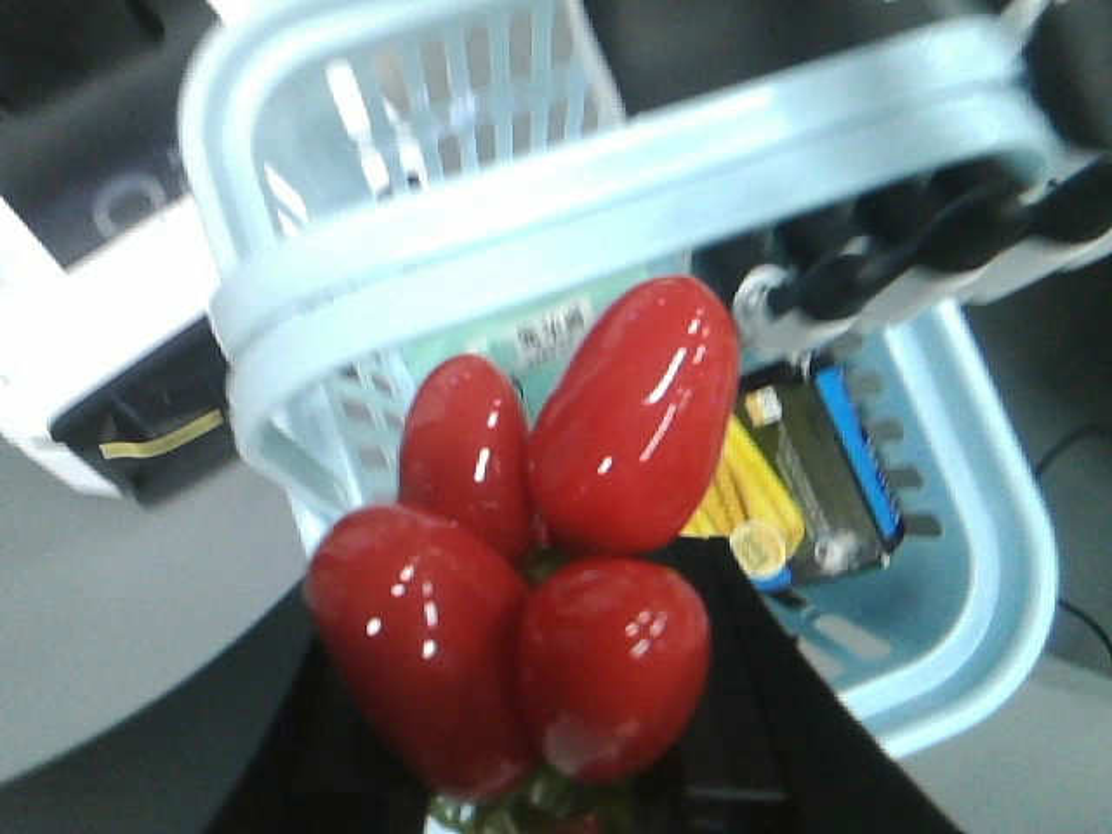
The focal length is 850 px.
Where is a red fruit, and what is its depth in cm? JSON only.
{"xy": [414, 603], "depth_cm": 7.8}
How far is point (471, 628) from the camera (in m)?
0.078
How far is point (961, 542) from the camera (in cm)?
28.0
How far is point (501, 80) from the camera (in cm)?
32.5
